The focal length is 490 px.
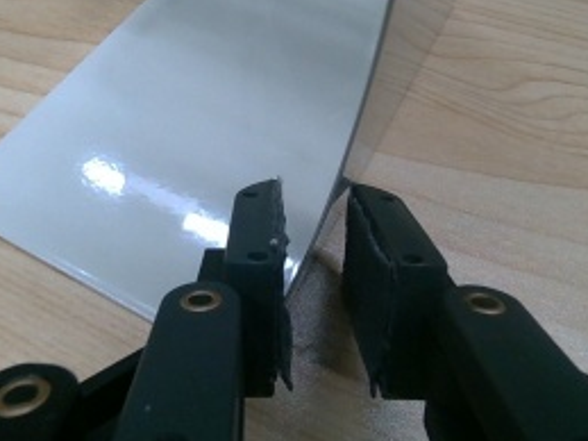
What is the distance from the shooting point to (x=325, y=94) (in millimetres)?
141

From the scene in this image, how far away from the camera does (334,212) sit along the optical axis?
0.119 metres

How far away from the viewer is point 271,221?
0.084m

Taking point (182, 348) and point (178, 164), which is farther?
point (178, 164)

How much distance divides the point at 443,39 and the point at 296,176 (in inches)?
2.85

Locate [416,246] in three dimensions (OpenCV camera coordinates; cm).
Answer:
(1.9, 0.4, 7.8)

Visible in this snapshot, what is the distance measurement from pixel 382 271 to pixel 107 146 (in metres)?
0.084

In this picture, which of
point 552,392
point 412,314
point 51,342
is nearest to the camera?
point 552,392

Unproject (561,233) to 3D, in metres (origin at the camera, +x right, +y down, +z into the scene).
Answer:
(0.066, 0.003, 0.125)

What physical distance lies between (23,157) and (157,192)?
1.45 inches

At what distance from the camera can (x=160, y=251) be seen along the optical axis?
0.113m

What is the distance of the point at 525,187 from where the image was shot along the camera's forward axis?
0.131m

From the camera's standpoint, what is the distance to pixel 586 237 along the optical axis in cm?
12.5

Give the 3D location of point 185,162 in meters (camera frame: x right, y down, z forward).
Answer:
(-0.028, -0.015, 0.125)

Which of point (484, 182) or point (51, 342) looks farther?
point (484, 182)

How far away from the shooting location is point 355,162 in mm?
122

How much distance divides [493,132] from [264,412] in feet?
0.317

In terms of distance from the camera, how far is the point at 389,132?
0.446ft

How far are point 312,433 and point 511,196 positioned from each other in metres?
0.078

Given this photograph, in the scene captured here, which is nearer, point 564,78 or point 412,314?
point 412,314

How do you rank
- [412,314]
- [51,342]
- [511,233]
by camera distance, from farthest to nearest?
1. [511,233]
2. [51,342]
3. [412,314]

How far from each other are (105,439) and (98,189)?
0.072m

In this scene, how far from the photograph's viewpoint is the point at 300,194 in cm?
12.3
